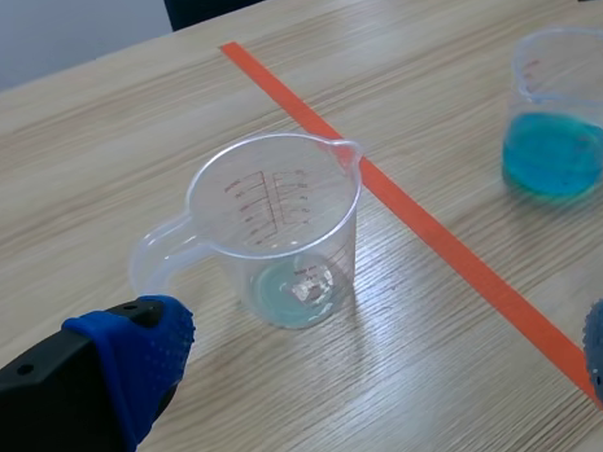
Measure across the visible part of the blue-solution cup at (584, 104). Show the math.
True size ≈ 11.1 cm
Endpoints: (575, 194), (593, 29)
Size in pixels = √((593 - 575)² + (194 - 29)²) = 166 px
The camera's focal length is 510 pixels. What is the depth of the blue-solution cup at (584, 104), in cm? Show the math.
Depth = focal length · true size / size in pixels = 510 · 11.1 / 166 = 34.1 cm
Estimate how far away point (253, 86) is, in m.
0.480
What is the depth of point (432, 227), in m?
0.357
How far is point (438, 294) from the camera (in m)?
0.324
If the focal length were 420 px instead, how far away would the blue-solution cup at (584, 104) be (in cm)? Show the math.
Depth = focal length · true size / size in pixels = 420 · 11.1 / 166 = 28.1 cm
